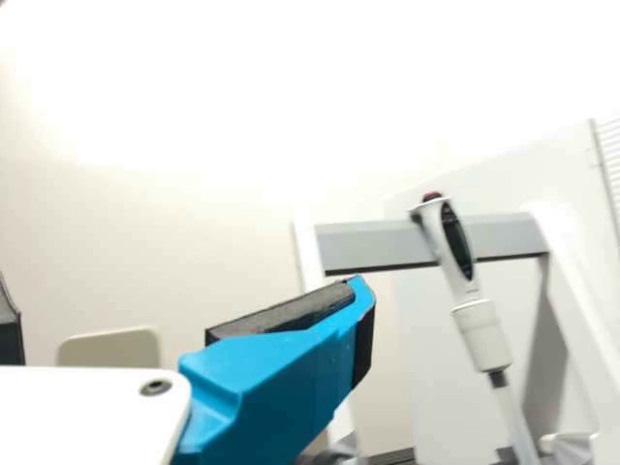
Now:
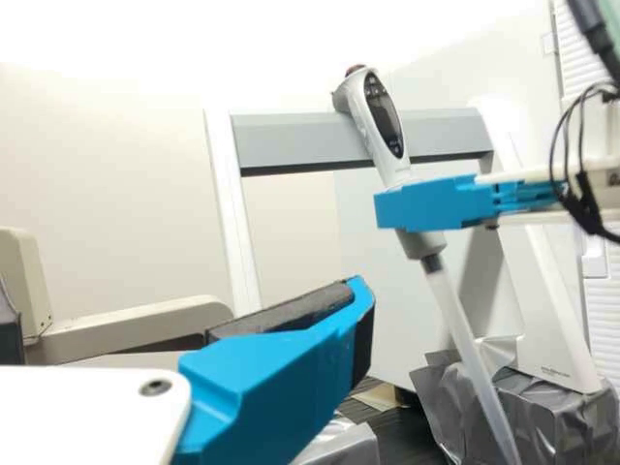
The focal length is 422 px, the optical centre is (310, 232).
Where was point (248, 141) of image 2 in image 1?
[330, 245]
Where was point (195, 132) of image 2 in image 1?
[257, 221]
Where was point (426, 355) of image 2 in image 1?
[497, 450]
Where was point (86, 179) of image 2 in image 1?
[161, 265]
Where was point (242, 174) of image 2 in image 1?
[327, 275]
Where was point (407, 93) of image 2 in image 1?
[460, 194]
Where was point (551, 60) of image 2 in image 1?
[597, 171]
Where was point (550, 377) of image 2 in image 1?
out of view
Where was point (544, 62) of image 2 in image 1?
[591, 172]
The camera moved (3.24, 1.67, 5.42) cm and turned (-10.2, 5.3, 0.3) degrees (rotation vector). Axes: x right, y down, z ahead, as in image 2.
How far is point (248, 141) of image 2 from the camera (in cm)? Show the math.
Same point in image 1: (330, 245)
Lens distortion: small
Corrected for the turn = (330, 245) rotated by (10.2, -5.3, -0.3) degrees = (291, 169)
Disparity in x = 291 - 248 = 43 px
Pixels from centre = 291 - 310 = -19 px
Depth = (focal length * move right - pixels from centre * move ahead) / disparity = (422 * 3.24 - (-19) * 5.42) / 43 = (1367.28 - (-102.98)) / 43 = 1470.26 / 43 = 34.2 cm
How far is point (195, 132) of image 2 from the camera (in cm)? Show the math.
Same point in image 1: (257, 221)
Lens distortion: small
Corrected for the turn = (257, 221) rotated by (10.2, -5.3, -0.3) degrees = (215, 144)
Disparity in x = 215 - 195 = 20 px
Pixels from centre = 215 - 310 = -95 px
Depth = (focal length * move right - pixels from centre * move ahead) / disparity = (422 * 3.24 - (-95) * 5.42) / 20 = (1367.28 - (-514.9)) / 20 = 1882.18 / 20 = 94.1 cm
